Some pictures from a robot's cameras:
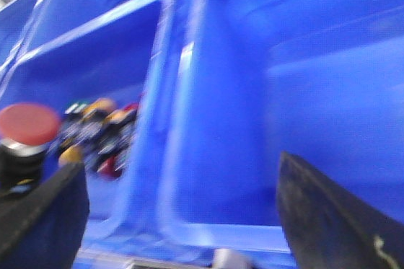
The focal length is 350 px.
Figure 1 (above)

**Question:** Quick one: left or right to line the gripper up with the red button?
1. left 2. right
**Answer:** 1

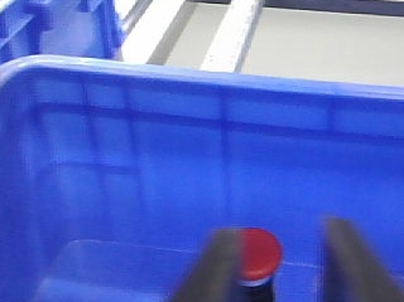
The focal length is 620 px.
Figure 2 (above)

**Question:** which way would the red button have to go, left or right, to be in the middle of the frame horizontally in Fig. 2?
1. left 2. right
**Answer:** 1

